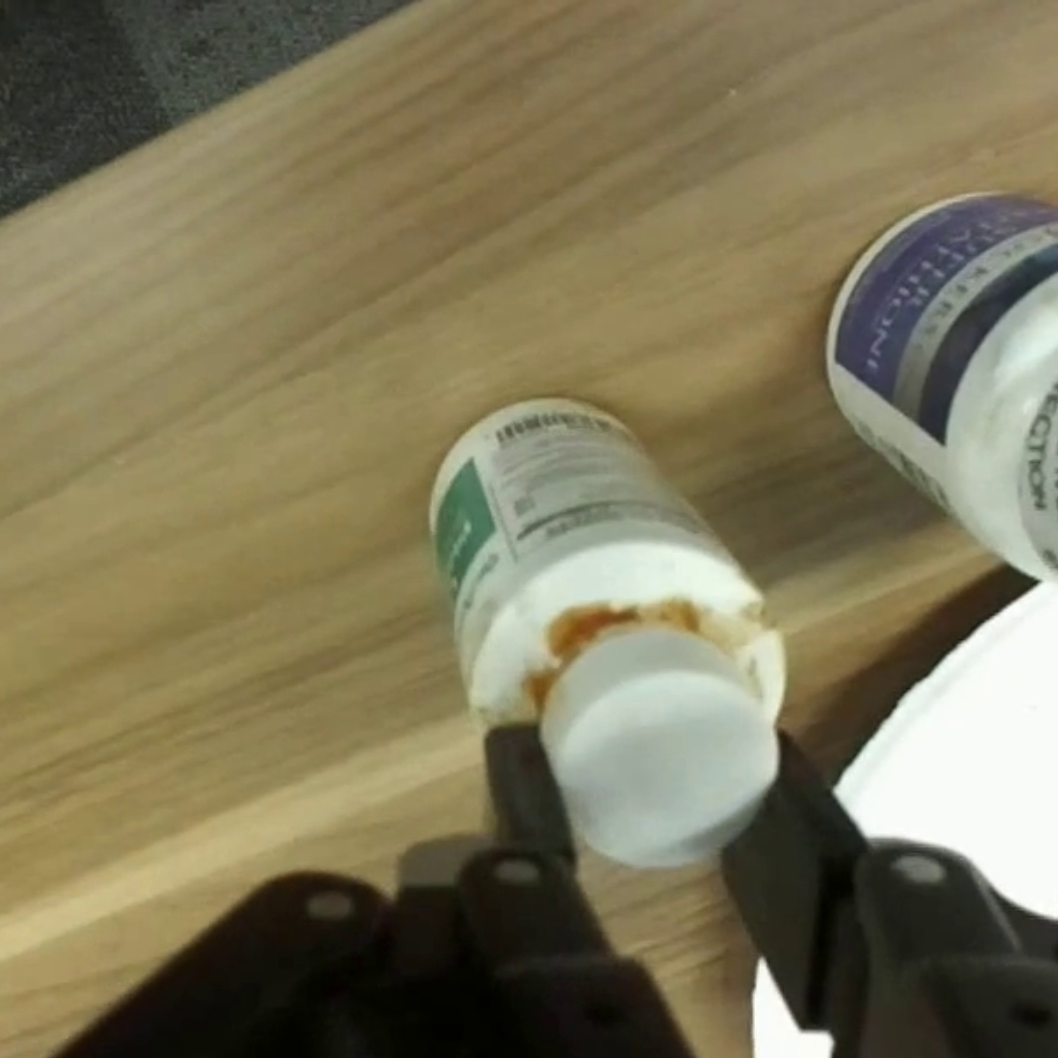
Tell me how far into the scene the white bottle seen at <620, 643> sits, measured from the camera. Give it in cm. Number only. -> 15.7
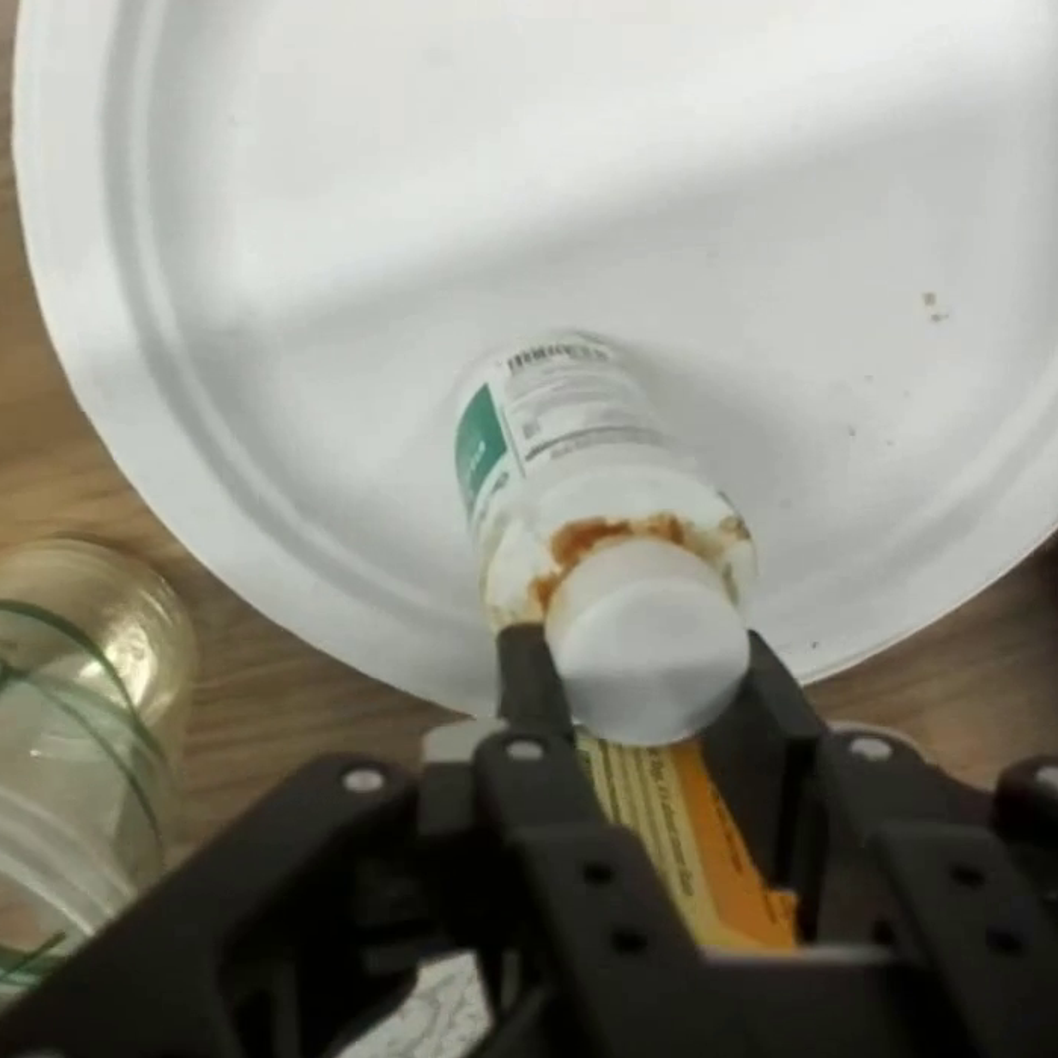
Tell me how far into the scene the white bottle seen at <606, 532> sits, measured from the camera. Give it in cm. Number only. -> 16.2
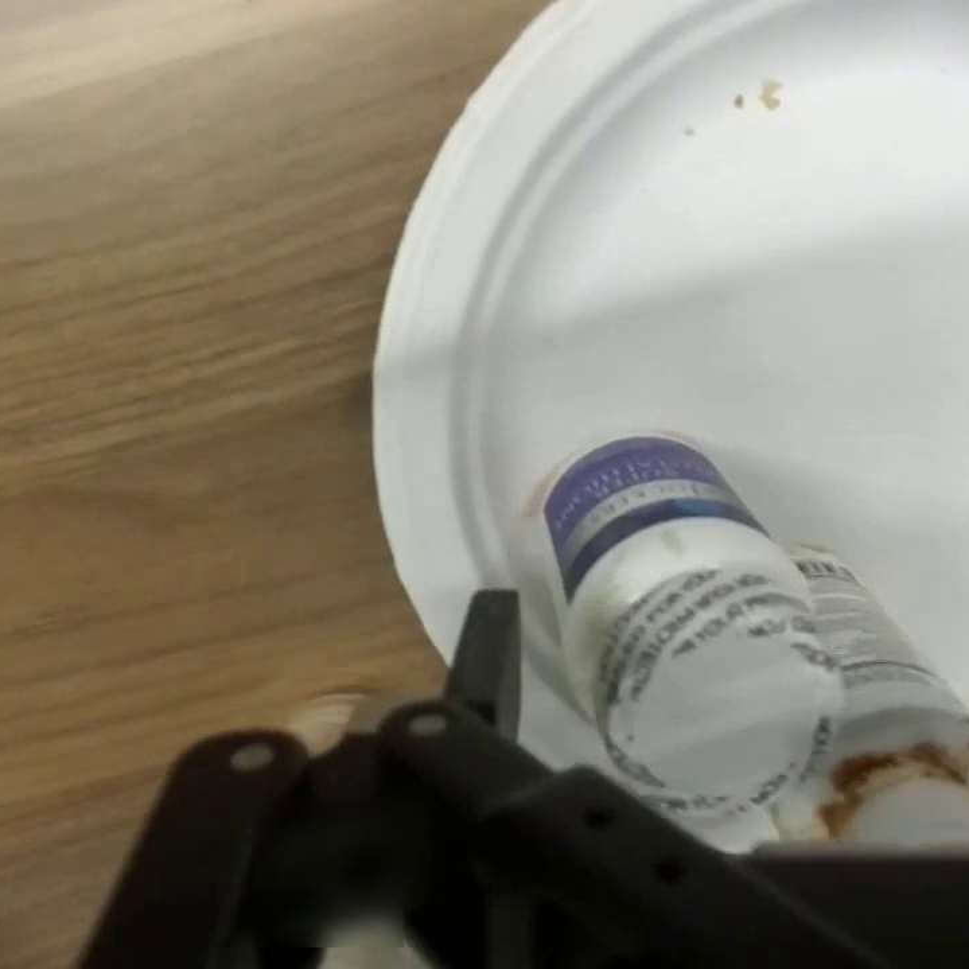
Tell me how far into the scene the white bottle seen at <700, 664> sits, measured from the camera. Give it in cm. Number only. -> 14.2
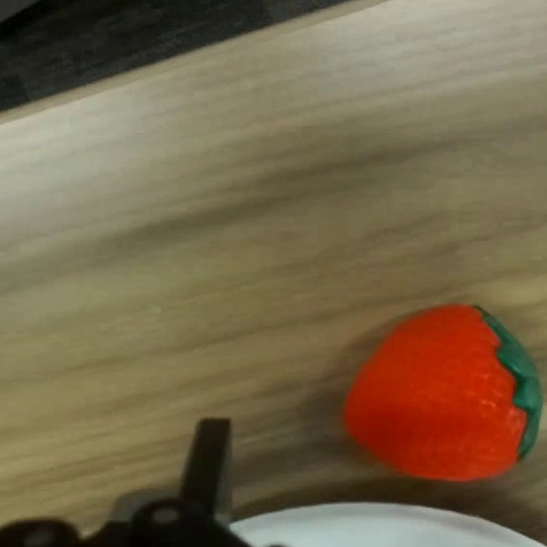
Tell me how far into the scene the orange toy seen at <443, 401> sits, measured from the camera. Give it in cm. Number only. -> 16.9
